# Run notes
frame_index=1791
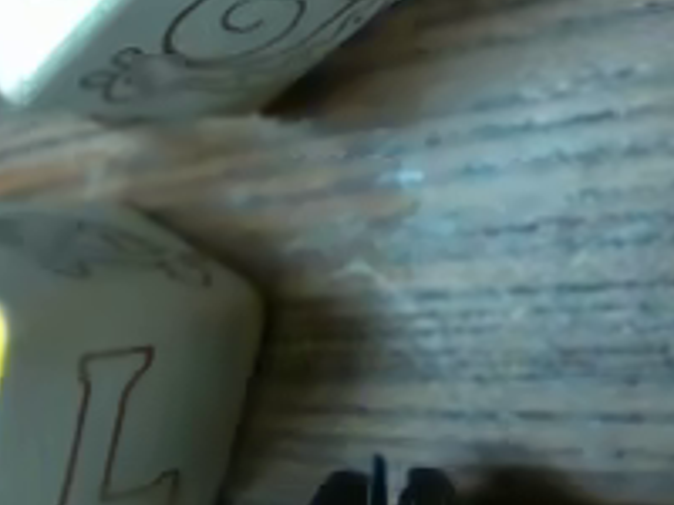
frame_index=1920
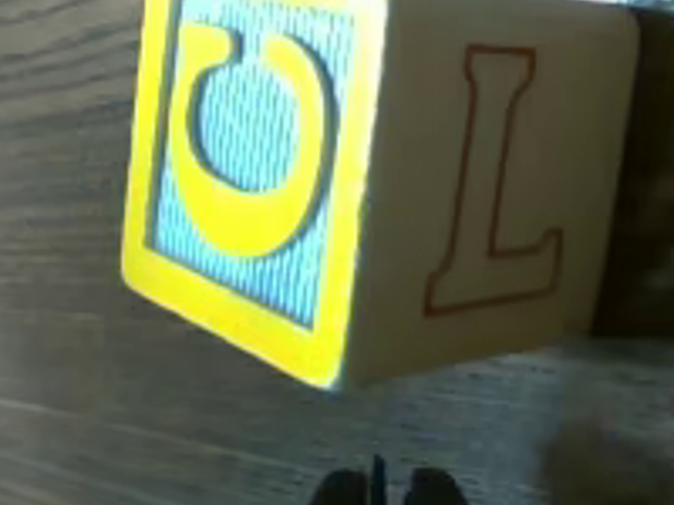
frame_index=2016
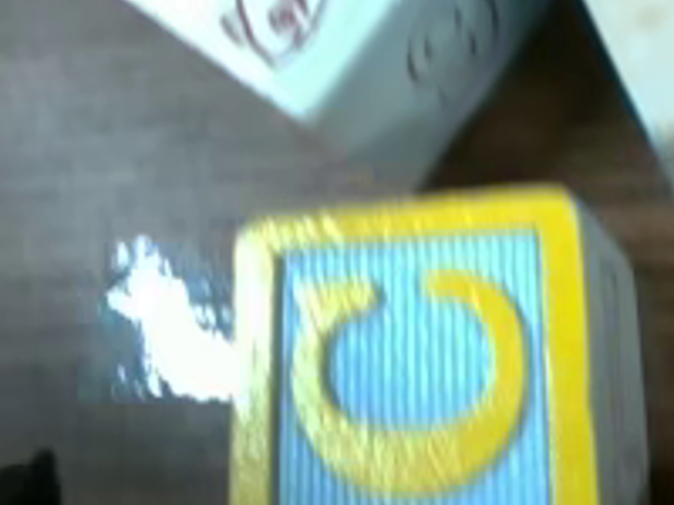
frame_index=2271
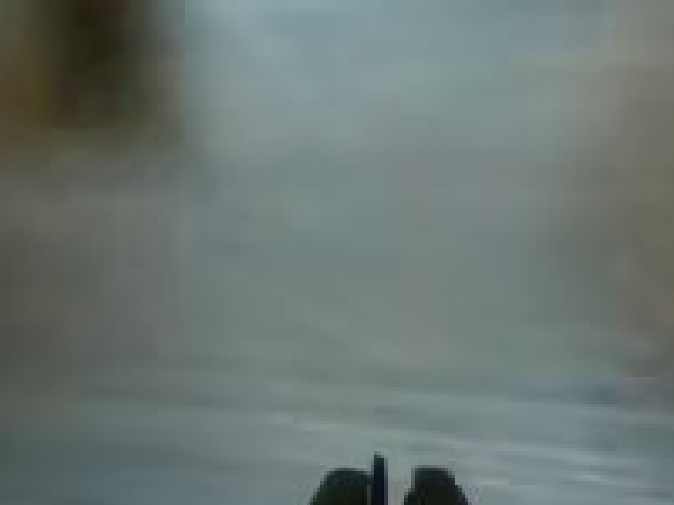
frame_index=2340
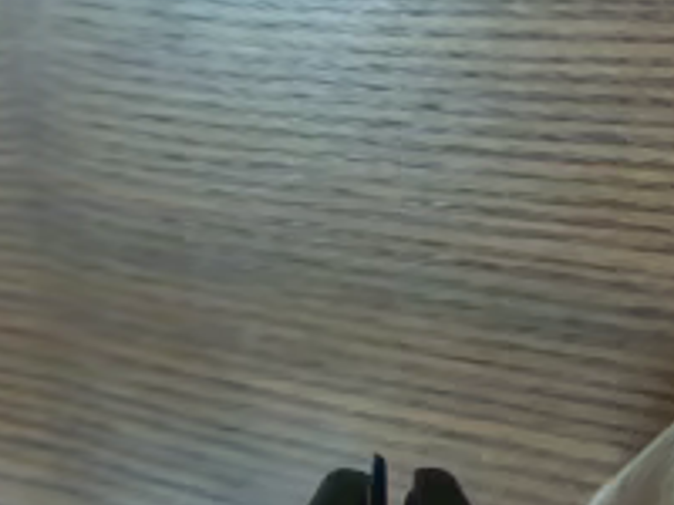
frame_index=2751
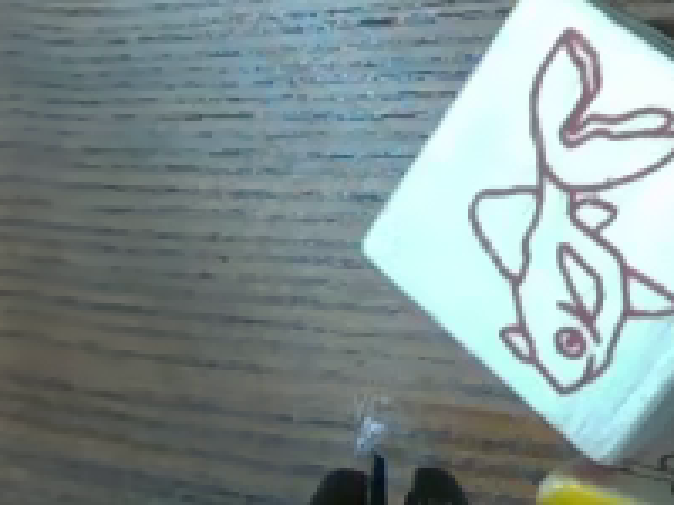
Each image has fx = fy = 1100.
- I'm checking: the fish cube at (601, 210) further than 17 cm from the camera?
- No
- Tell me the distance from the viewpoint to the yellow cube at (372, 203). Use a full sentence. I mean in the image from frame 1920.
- The camera is separated from the yellow cube at (372, 203) by 7.2 cm.
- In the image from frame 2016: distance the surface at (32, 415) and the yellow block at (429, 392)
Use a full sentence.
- The direct distance between the surface at (32, 415) and the yellow block at (429, 392) works out to 6.7 cm.
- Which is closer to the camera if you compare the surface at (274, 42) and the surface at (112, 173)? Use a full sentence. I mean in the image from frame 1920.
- In the comparison between the surface at (274, 42) and the surface at (112, 173), the closer to the camera is the surface at (274, 42).
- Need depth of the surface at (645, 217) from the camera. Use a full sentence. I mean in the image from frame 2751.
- The surface at (645, 217) has a depth from the camera of 8.5 cm.
